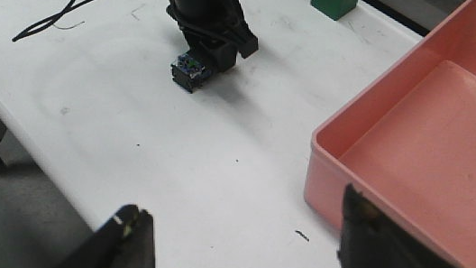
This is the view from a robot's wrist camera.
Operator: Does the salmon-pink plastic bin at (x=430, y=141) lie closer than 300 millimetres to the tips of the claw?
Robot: no
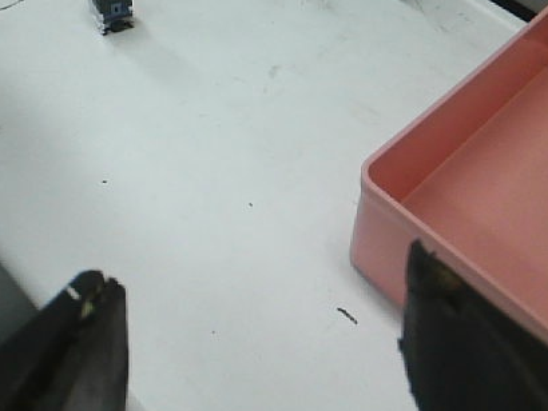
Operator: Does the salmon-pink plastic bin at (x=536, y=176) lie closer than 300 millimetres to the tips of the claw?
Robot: no
